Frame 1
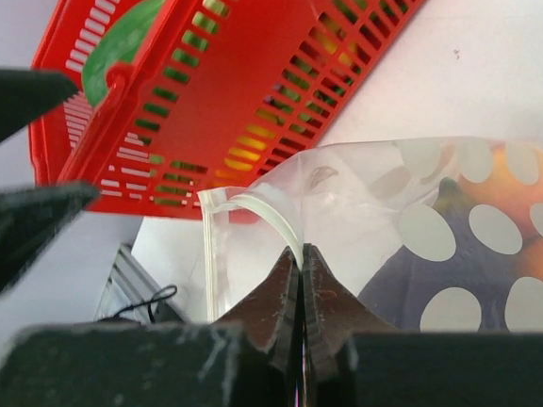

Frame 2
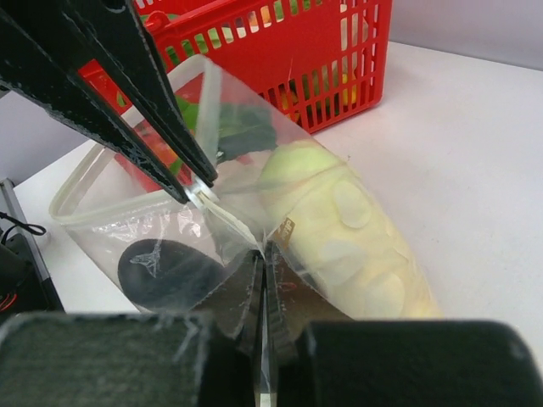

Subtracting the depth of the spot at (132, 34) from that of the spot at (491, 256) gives 24.8 cm.
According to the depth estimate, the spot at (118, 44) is 11.3 cm from the camera.
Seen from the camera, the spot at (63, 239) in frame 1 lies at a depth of 76.5 cm.
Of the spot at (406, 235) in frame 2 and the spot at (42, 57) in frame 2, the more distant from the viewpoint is the spot at (406, 235) in frame 2.
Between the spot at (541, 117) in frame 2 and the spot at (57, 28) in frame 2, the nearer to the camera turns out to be the spot at (57, 28) in frame 2.
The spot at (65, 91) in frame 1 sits 25.4 cm from the camera.
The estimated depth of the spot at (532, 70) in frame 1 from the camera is 32.0 cm.
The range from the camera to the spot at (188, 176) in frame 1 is 40.8 cm.
